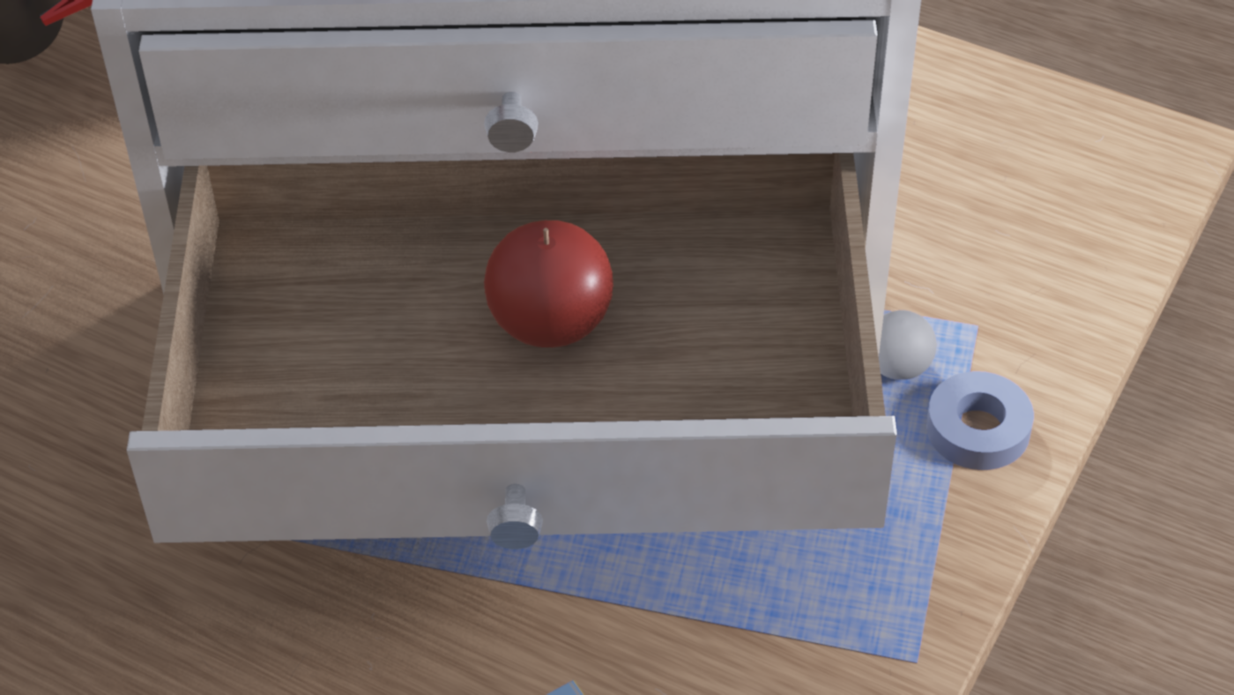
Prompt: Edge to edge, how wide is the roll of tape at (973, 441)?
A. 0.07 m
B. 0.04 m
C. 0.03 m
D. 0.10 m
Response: A

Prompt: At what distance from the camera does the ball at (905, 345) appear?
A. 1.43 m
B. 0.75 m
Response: A

